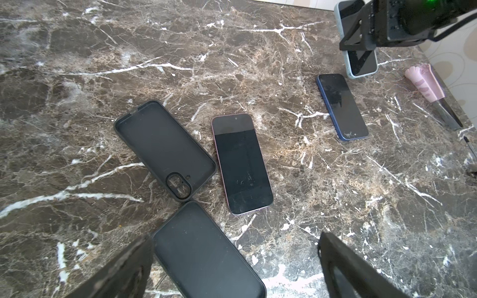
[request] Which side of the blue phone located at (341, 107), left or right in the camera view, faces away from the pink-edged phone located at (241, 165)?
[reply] Right.
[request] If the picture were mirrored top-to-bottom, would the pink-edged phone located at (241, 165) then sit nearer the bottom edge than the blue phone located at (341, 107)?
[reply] No.
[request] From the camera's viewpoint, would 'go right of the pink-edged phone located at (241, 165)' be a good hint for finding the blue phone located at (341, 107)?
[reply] Yes.
